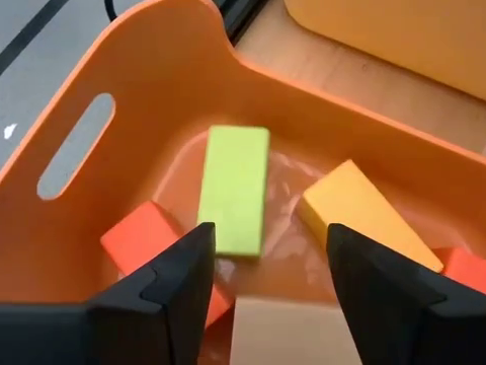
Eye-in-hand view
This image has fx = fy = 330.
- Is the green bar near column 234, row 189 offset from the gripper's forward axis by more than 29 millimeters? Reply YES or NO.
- NO
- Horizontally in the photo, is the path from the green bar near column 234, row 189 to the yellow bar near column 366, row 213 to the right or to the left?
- Right
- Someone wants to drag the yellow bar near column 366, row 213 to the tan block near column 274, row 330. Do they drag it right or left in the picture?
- Left
